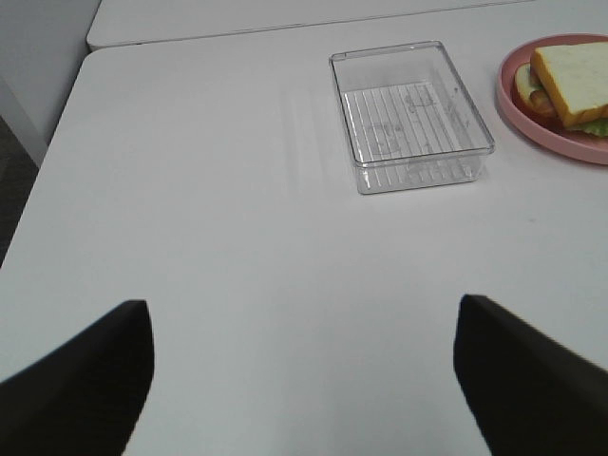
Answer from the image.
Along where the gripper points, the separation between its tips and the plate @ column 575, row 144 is 35.2 cm.
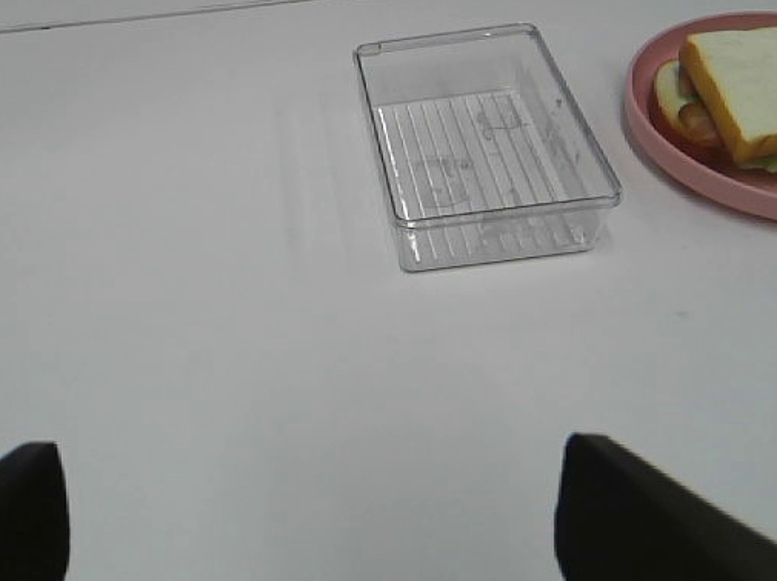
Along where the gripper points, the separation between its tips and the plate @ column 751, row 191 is 35.2 cm.
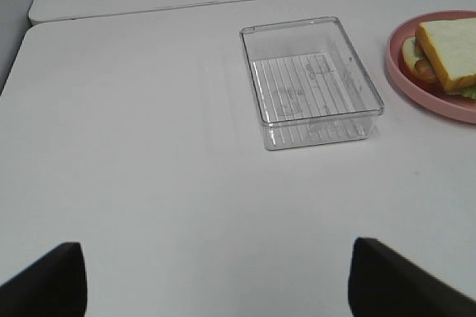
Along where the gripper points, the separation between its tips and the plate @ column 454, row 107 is 35.2 cm.
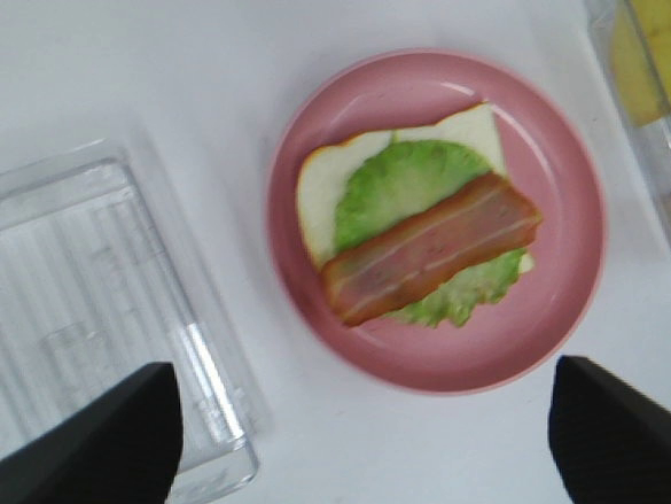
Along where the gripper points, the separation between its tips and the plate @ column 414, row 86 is 26.4 cm.
